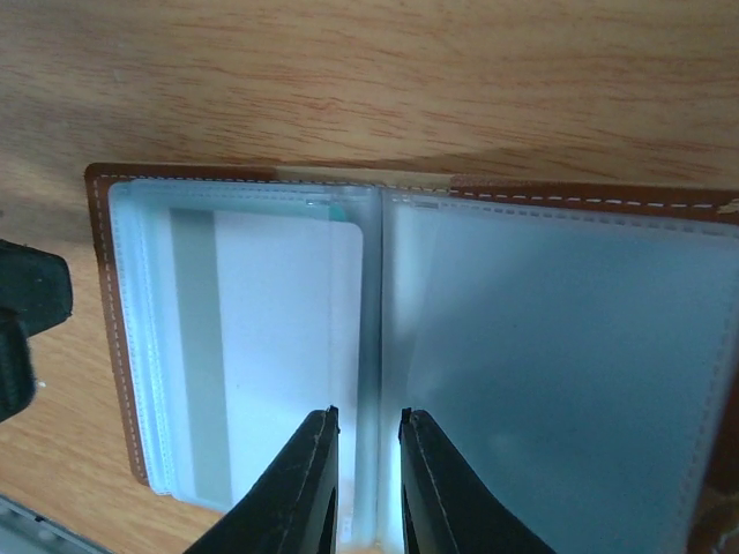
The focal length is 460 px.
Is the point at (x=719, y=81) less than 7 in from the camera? yes
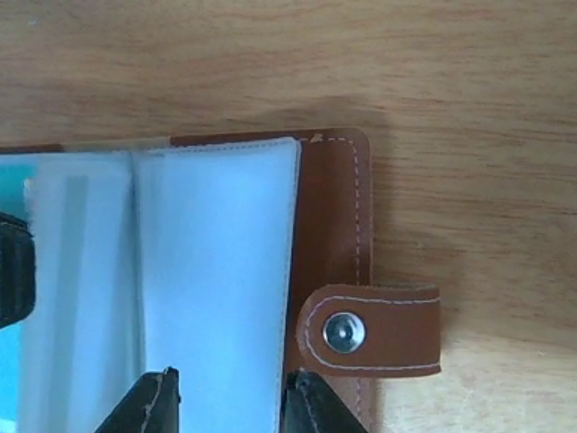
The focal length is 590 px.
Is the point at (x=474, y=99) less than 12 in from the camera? yes
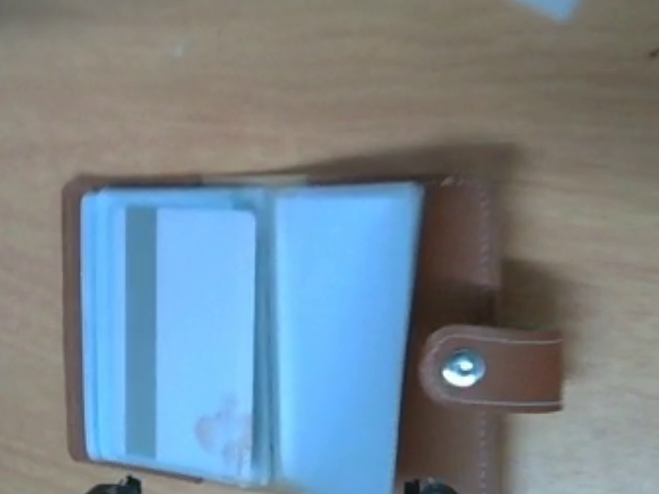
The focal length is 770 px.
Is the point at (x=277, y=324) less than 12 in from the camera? yes
